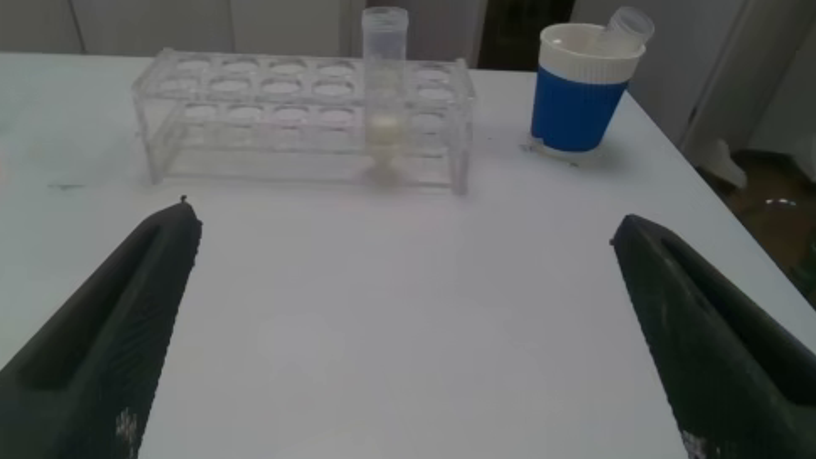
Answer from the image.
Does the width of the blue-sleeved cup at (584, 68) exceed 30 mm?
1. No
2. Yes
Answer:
2. Yes
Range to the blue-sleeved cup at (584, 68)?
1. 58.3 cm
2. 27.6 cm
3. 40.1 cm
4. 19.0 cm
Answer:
3. 40.1 cm
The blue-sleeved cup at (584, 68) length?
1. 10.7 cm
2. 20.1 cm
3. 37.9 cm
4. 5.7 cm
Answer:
1. 10.7 cm
